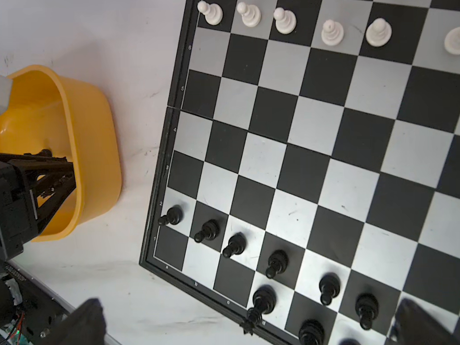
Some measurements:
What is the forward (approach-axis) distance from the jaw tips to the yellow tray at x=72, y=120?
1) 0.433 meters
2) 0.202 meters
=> 2
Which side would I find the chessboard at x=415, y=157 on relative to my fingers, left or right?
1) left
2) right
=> 2
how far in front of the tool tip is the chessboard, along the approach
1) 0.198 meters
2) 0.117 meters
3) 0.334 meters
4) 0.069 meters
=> 2
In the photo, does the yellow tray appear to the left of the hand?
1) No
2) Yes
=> 2
